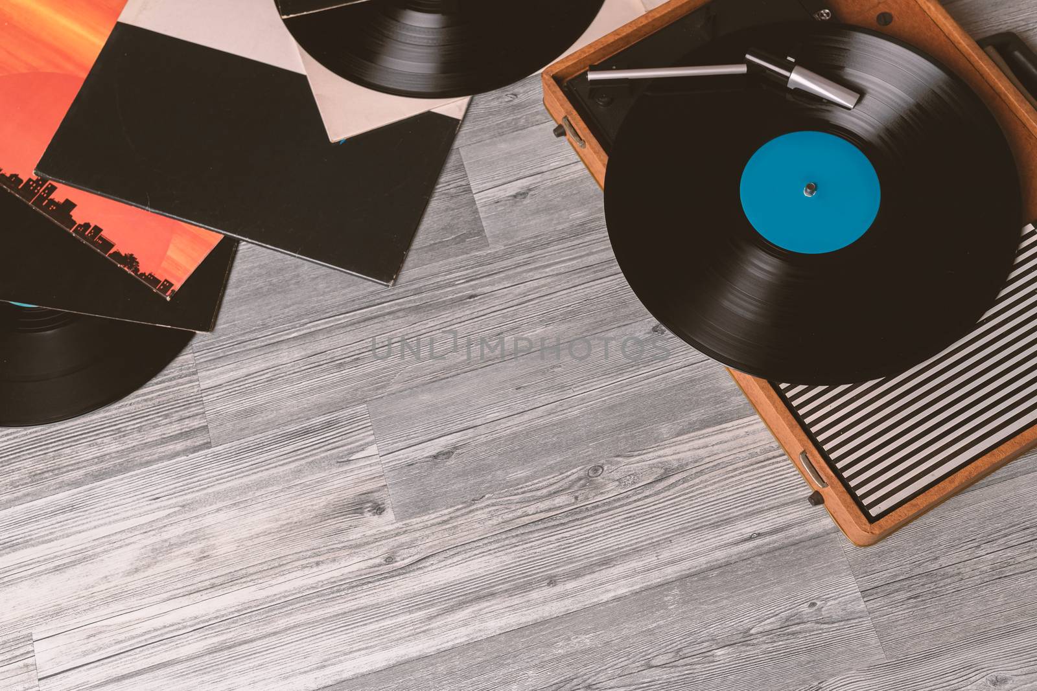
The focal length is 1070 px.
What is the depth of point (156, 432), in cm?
96.3
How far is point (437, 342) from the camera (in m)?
0.967
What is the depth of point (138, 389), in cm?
96.3
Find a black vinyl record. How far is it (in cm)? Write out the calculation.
Position in the image: (838, 278)
Endpoints: (605, 200), (1021, 222)
Apparent span = sqrt((1021 - 605)^2 + (222 - 200)^2) = 417 px
Real span ≈ 30.0 cm
Distance = focal length * real span / apparent span = 1070 * 30.0 / 417 = 77.0 cm
